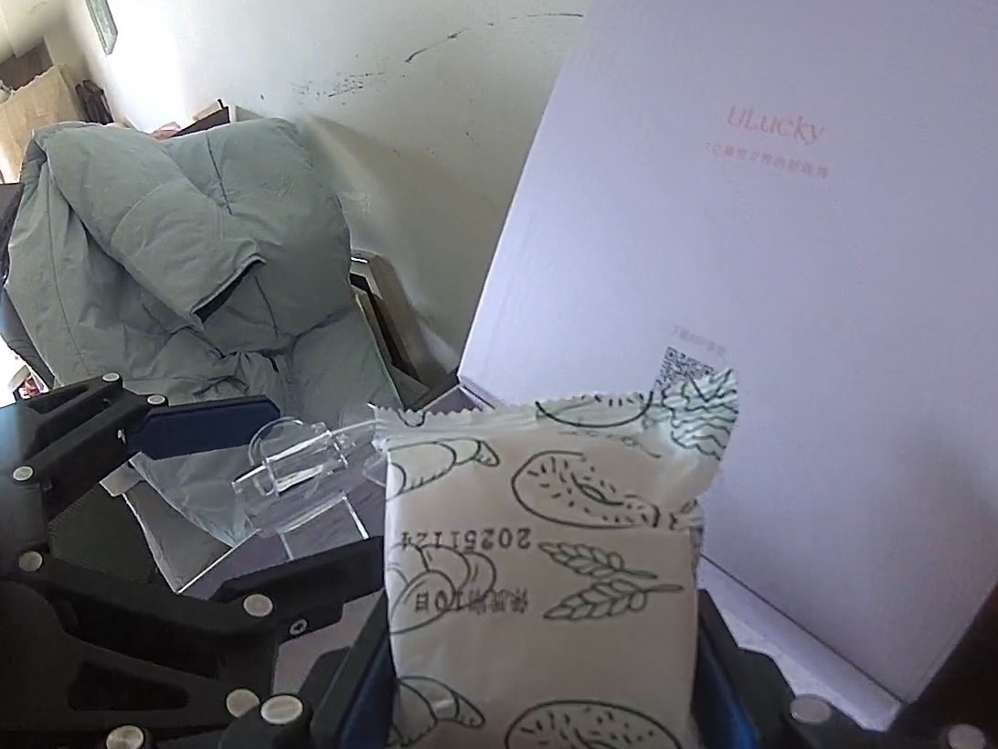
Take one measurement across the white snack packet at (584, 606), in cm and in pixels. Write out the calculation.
Physical span ≈ 5.3 cm
Endpoints: (388, 610), (695, 604)
Apparent span = √((695 - 388)² + (610 - 604)²) = 307 px
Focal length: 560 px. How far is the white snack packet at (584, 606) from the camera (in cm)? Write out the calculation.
Distance from the camera = focal length × physical span / apparent span = 560 × 5.3 / 307 = 9.7 cm
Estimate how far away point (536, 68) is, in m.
0.364
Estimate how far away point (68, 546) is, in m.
0.727
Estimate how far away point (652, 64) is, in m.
0.173
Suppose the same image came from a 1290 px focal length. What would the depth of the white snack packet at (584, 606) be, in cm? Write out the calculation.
Distance from the camera = focal length × physical span / apparent span = 1290 × 5.3 / 307 = 22.3 cm
